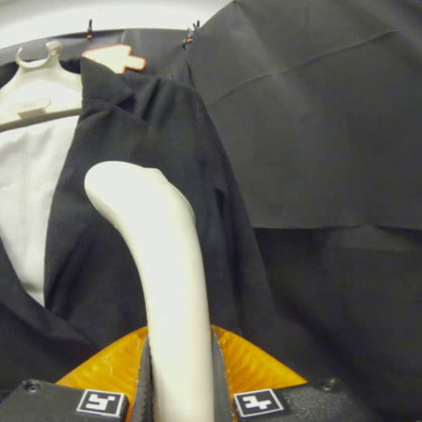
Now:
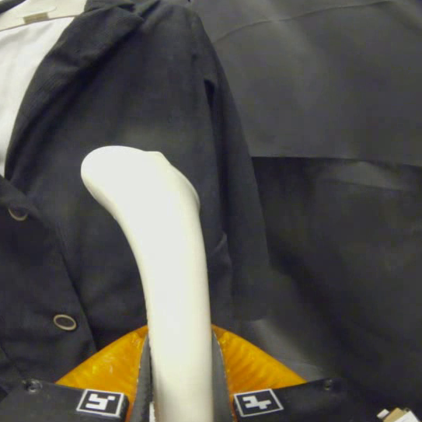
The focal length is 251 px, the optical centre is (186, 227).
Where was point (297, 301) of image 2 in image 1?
[312, 348]
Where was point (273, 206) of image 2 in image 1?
[283, 269]
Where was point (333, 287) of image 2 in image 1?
[344, 337]
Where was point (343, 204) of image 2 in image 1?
[349, 267]
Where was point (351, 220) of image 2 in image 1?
[357, 280]
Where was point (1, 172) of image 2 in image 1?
[40, 304]
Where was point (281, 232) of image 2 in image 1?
[293, 292]
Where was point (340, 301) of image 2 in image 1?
[351, 348]
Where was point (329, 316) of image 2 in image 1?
[343, 360]
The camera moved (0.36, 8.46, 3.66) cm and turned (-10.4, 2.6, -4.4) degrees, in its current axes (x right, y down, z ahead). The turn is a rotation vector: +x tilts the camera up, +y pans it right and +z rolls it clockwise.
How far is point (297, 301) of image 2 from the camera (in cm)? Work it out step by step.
In image 1: (312, 348)
Lens distortion: too large to triangulate
Depth ≈ 62.5 cm
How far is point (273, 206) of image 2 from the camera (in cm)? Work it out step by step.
In image 1: (283, 269)
Lens distortion: too large to triangulate
Depth ≈ 56.1 cm
